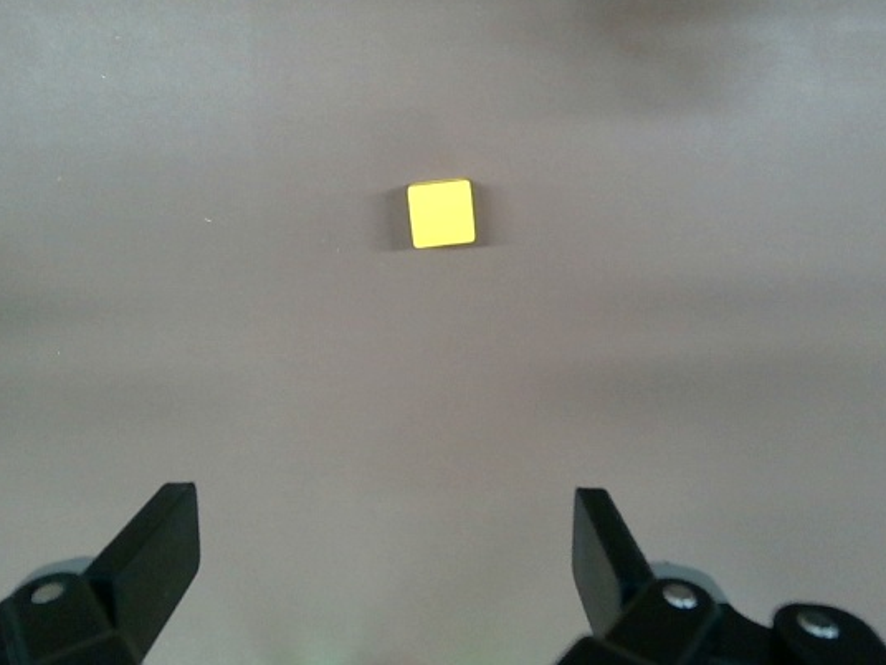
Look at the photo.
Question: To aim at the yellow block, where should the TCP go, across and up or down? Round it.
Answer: right by 2 centimetres, up by 7 centimetres

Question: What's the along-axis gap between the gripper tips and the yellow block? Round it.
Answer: 35 centimetres

